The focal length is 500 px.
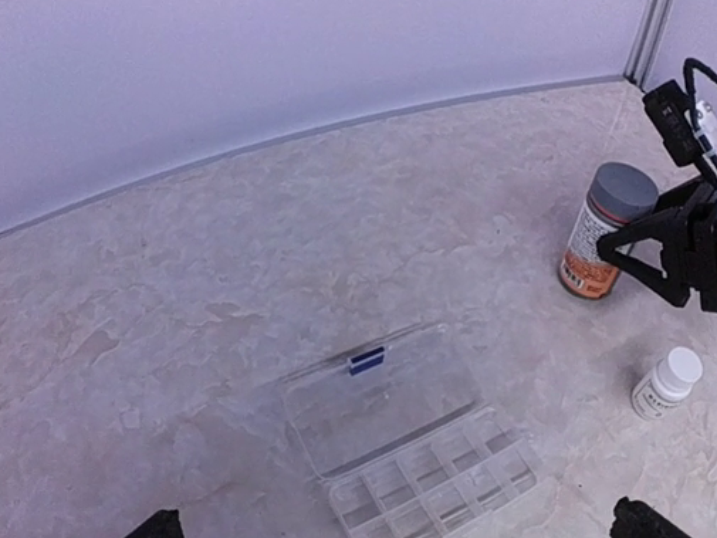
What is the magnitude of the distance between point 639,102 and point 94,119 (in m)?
0.714

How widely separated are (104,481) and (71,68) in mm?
376

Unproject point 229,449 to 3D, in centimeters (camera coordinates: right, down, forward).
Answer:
(-8.8, 12.0, 31.6)

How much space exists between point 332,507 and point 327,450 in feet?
0.130

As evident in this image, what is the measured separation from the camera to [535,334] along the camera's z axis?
1.223ft

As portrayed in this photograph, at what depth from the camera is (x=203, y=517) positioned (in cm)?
28.4

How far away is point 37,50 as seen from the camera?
0.383 metres

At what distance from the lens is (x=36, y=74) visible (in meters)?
0.399

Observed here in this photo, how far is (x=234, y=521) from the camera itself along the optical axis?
0.927 feet

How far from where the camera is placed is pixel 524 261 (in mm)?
423

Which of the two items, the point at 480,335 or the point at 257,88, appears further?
the point at 257,88

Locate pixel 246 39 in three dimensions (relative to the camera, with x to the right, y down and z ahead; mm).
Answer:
(-119, -238, 477)

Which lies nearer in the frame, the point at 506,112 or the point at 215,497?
the point at 215,497

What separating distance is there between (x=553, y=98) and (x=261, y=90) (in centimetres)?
38.2

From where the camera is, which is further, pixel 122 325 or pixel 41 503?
pixel 122 325

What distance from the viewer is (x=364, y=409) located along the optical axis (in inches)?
13.19

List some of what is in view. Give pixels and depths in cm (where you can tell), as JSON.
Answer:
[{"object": "flat clear compartment box", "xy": [428, 483]}, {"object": "grey-capped orange-labelled bottle", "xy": [594, 229], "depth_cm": 34.1}]

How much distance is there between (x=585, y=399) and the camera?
334 mm
